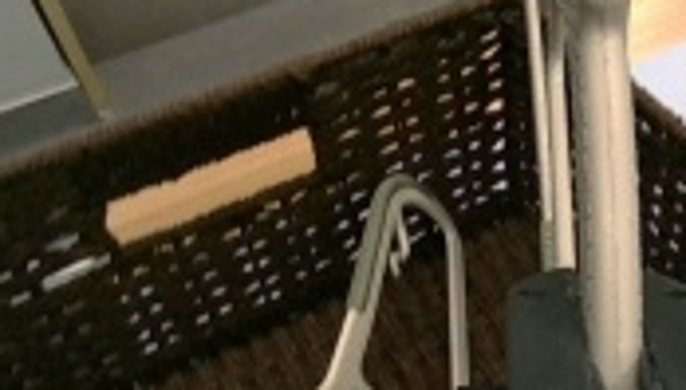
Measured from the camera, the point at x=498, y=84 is 360mm away.
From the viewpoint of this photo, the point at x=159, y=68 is 1588mm away.
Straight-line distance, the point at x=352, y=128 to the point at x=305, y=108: 24mm.
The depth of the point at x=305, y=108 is 326mm.
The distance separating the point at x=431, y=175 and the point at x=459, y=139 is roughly 20mm.
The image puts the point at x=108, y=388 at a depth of 360mm.
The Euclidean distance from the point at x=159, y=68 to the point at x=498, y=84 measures 1293mm.
